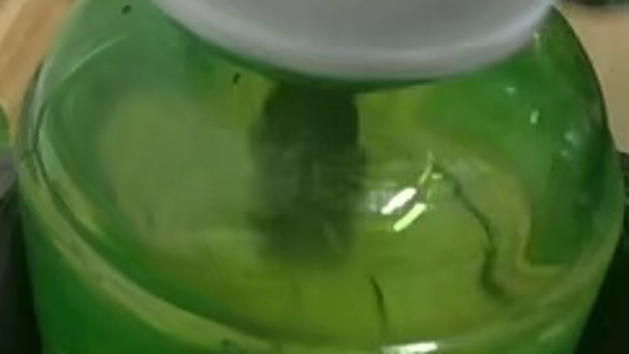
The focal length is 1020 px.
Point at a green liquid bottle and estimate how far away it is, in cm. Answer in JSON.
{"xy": [317, 293], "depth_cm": 6.1}
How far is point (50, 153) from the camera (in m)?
0.068
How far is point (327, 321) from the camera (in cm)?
6.1
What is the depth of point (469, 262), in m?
0.062
